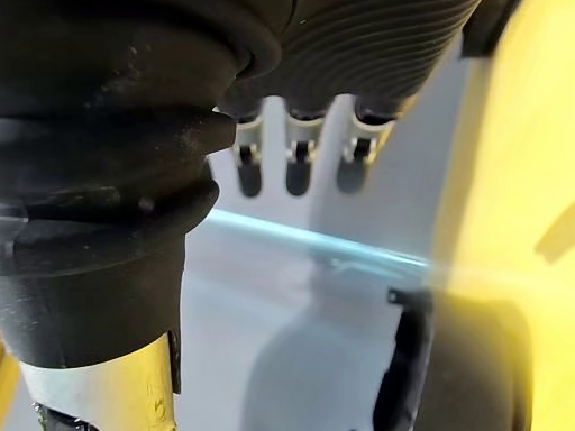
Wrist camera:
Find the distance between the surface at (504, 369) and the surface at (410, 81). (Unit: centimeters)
About 12.0 centimetres, straight-line.
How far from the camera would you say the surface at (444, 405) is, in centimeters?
It's roughly 13.5 centimetres from the lens.
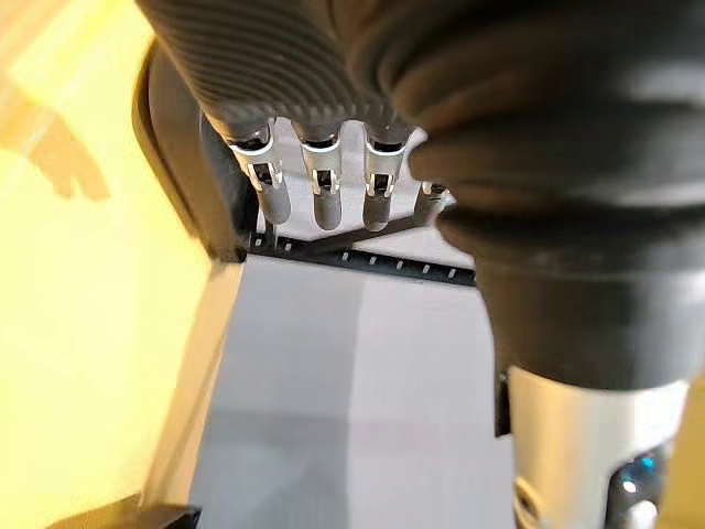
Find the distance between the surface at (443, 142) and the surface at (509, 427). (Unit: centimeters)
About 6.0 centimetres, straight-line.
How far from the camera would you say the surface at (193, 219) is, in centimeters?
It's roughly 35.1 centimetres from the lens.
